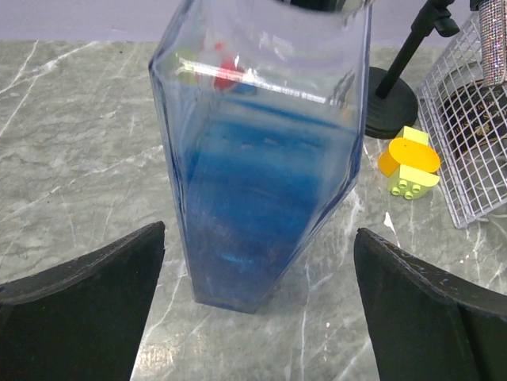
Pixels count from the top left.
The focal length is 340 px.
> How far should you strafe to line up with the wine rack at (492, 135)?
Right by 23.2 cm
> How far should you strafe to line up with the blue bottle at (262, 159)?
Right by 0.3 cm
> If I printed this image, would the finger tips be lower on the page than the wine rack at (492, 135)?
Yes
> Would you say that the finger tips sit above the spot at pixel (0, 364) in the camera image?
Yes
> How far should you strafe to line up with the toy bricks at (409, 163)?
Right by 16.1 cm
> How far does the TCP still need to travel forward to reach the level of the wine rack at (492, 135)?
About 19.0 cm
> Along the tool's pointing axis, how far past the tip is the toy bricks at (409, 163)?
About 19.2 cm
